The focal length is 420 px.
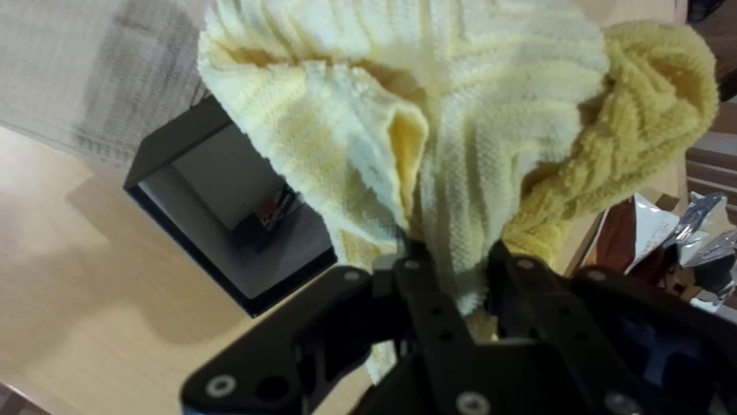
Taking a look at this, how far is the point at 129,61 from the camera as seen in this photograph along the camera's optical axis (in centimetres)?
30.1

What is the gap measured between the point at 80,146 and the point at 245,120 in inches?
9.72

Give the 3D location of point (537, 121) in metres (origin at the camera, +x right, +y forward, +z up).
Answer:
(0.051, 0.129, 0.027)

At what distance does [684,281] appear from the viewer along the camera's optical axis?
516 millimetres

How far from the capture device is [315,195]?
145 mm

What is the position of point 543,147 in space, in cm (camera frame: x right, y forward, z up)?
(5.4, 13.4, 1.9)

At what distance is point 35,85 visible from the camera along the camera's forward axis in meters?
0.289

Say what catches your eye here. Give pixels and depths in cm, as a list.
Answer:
- box (184, 135): 27.9 cm
- yellow towel (460, 104): 12.8 cm

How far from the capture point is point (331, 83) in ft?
0.445

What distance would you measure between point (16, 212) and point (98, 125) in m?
0.093

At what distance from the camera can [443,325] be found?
9.3 centimetres

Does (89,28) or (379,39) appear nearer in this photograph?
(379,39)

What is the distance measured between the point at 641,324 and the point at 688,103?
0.079 metres

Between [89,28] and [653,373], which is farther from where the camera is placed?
[89,28]

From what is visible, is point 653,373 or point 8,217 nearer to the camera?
point 653,373

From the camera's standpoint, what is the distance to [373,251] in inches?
6.11

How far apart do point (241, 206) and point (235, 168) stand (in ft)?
0.109

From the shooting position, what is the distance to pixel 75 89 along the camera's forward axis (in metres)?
0.298
